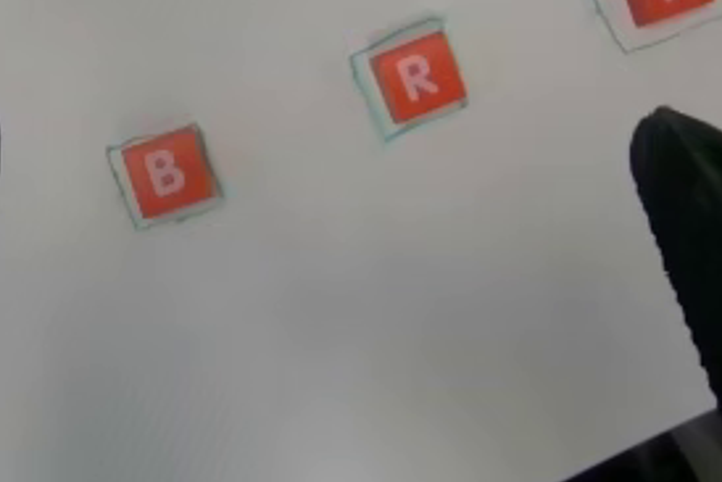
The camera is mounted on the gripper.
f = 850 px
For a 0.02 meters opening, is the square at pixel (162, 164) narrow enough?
No.
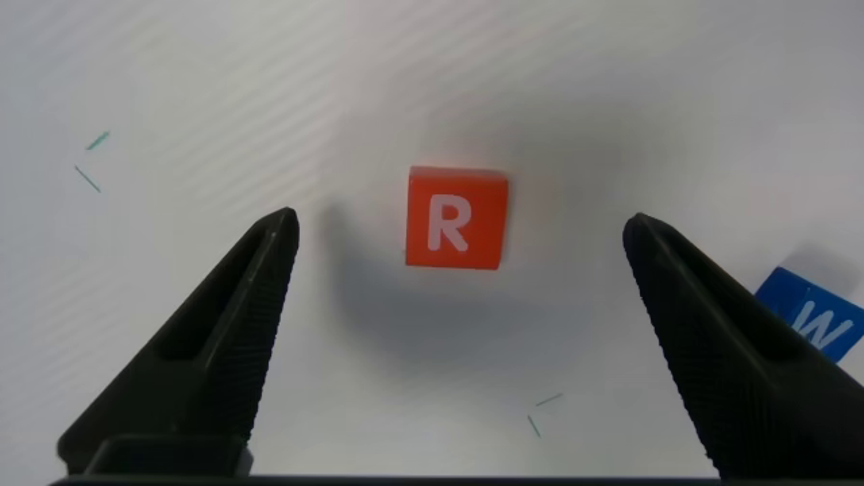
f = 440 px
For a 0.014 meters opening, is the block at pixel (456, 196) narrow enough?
No.
